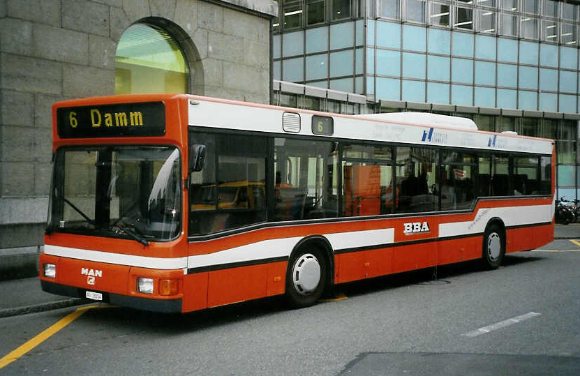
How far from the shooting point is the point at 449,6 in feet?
107

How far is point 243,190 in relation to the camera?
8.04m

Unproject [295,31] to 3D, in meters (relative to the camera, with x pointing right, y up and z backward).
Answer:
(0.29, 8.02, -33.41)

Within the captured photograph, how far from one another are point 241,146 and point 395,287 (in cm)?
431

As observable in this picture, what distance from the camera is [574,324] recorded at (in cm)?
778

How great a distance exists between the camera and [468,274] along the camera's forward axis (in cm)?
1248

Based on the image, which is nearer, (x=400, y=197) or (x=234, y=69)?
(x=400, y=197)

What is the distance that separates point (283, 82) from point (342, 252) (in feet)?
58.8

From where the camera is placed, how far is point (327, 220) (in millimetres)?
9272

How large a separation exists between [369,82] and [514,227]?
1823cm

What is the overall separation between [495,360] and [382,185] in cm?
447

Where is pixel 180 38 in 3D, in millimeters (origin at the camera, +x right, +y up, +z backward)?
(-2547, 3488, -15237)

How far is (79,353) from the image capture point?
6608 mm

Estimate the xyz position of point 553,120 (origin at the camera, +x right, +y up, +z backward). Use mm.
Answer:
(14266, 3661, -35270)

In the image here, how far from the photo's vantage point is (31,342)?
7083mm

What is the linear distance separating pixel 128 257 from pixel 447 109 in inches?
1067

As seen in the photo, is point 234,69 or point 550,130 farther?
point 550,130

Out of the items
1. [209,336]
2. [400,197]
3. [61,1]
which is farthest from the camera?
[61,1]

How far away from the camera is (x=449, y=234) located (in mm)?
11728

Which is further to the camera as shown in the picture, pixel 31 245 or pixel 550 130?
pixel 550 130

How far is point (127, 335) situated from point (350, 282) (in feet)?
16.6

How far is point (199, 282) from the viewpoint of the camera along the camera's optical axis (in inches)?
292

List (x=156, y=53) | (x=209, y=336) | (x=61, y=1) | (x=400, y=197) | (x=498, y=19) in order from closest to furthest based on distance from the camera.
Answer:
(x=209, y=336) < (x=400, y=197) < (x=61, y=1) < (x=156, y=53) < (x=498, y=19)
